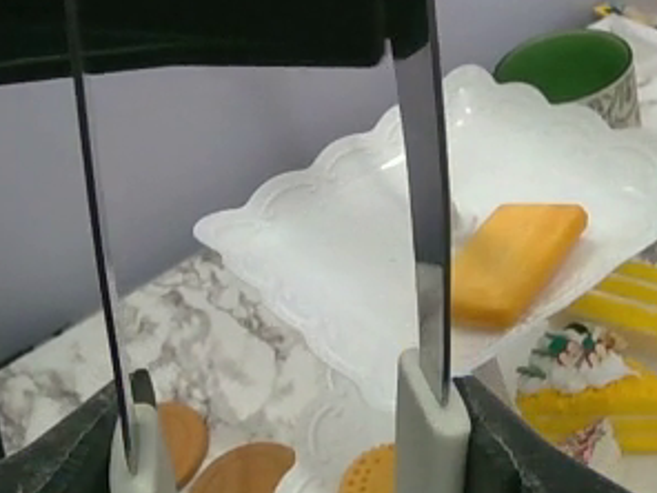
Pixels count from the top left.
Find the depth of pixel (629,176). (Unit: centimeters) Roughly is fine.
~30 cm
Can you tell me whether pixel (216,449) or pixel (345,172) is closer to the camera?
pixel (345,172)
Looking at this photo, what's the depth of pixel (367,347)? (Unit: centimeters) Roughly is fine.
~28 cm
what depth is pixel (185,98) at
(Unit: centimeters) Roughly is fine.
~79 cm
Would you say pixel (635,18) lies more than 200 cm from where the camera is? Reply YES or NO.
NO
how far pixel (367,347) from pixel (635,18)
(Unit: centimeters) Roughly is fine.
~73 cm
